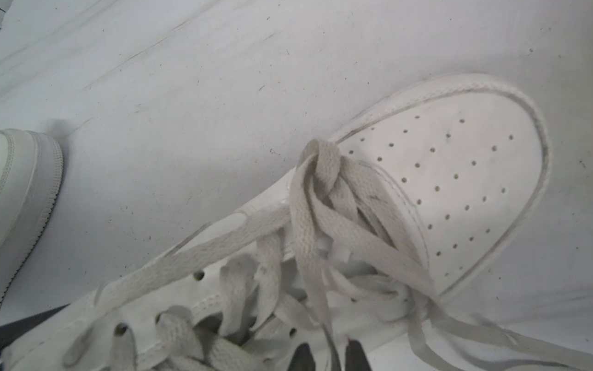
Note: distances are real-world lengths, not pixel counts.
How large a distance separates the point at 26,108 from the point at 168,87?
0.24 metres

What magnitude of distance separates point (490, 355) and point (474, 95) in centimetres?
13.7

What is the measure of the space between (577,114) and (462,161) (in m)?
0.12

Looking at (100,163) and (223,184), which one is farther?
(100,163)

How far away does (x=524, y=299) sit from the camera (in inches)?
6.56

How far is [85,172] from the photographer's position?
358 millimetres

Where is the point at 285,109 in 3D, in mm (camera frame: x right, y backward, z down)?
(-8, -271, -61)

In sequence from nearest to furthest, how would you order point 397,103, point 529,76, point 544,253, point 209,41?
point 397,103 < point 544,253 < point 529,76 < point 209,41

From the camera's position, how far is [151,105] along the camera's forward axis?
344 mm

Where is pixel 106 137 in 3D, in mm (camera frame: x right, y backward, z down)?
(-205, -361, -49)

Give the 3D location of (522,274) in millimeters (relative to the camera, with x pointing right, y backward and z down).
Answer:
(134, -170, 49)

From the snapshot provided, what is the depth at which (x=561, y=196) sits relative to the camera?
0.17 metres

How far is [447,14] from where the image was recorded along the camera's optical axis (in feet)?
0.77

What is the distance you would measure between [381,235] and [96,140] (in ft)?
1.15

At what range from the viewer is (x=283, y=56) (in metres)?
0.29

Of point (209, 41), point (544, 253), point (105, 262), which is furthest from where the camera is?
point (209, 41)

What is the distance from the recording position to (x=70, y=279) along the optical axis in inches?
12.73

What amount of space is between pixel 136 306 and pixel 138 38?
36.7cm

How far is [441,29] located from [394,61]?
4.2cm

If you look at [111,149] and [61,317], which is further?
[111,149]

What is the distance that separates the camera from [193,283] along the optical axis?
0.11 m

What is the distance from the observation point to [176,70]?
345 millimetres

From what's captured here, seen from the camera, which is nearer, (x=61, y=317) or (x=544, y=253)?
(x=61, y=317)
